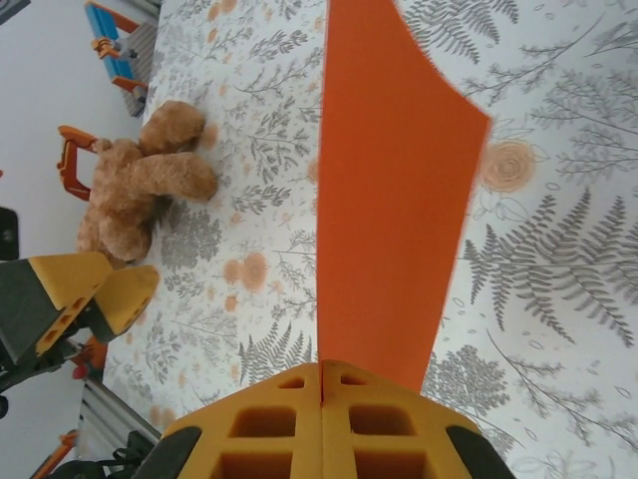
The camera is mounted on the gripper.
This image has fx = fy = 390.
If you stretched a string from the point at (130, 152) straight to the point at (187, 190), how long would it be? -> 4.6 in
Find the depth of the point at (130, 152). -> 21.5 in
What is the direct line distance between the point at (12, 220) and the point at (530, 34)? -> 16.5 in
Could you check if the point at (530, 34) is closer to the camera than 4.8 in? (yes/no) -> no
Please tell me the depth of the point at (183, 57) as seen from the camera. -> 25.2 in
